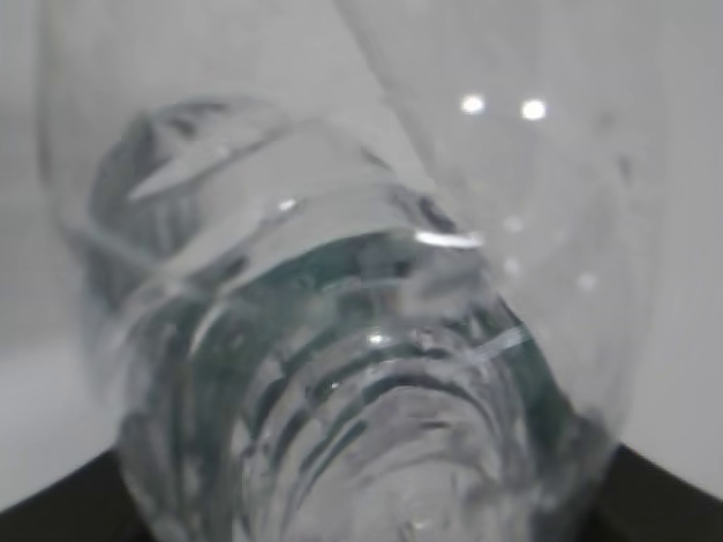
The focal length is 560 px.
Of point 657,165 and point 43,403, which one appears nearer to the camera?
point 43,403

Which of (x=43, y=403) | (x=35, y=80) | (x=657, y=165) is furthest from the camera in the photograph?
(x=657, y=165)

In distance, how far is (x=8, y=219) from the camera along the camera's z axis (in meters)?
0.270

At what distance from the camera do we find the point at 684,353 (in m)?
0.402

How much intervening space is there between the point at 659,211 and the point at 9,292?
0.379m

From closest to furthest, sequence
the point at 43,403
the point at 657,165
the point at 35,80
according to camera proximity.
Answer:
the point at 43,403
the point at 35,80
the point at 657,165

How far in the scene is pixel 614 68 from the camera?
365 mm

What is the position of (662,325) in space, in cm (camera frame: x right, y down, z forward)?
(21.3, 3.9, 40.5)

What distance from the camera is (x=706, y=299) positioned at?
0.380 meters

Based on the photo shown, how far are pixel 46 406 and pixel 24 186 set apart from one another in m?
0.109

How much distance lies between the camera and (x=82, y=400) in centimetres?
25.9

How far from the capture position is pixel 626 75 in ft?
1.193

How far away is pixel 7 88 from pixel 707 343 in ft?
1.488

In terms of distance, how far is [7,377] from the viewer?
24.4 centimetres

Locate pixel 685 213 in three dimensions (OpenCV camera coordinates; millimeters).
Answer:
(211, -37, 370)

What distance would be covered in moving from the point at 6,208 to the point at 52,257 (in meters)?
0.031

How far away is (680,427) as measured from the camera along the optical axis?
42.3 centimetres

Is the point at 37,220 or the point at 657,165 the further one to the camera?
the point at 657,165

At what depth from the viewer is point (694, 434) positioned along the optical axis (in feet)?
1.369

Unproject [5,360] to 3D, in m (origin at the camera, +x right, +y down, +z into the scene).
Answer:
(-0.152, 0.038, 0.246)

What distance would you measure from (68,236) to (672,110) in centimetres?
35.9

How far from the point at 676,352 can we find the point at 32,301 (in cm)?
40.2
